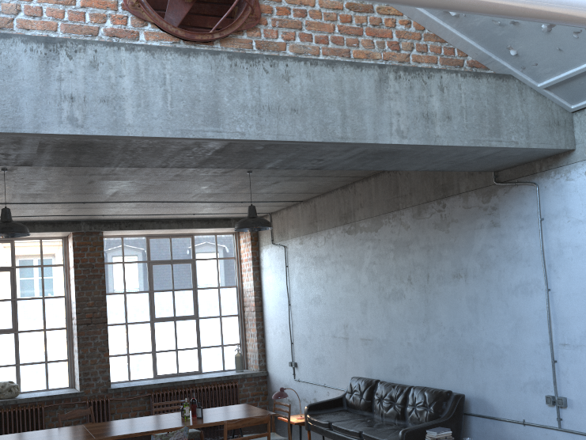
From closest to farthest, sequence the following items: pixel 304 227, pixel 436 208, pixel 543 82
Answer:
pixel 543 82, pixel 436 208, pixel 304 227

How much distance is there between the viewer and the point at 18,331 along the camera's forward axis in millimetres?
12827

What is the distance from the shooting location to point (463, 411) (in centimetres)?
784

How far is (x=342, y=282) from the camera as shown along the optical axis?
10843 millimetres

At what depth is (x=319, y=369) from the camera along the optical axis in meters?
11.7

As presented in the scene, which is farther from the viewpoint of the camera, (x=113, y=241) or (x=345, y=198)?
(x=113, y=241)

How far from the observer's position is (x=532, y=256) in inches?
279

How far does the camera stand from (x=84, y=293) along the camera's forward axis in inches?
499

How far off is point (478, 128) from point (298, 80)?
172 centimetres

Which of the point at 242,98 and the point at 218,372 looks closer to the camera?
the point at 242,98

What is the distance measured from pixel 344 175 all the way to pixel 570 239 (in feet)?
12.6

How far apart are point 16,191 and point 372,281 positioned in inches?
198

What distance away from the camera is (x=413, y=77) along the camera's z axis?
594 cm

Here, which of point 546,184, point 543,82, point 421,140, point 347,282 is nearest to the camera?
point 421,140

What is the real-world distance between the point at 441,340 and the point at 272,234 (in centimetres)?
553

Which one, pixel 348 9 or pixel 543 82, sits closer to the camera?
pixel 348 9

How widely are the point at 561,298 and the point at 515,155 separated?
145 cm

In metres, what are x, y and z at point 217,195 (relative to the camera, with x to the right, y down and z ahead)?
(-1.16, -0.38, 10.85)

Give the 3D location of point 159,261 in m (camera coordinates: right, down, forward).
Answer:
(-2.69, 0.84, 14.06)

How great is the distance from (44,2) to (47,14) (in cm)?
8

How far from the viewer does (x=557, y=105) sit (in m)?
6.55

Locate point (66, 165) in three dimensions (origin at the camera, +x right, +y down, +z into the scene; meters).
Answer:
(-1.85, -0.44, 5.73)

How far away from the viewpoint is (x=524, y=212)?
23.6 feet
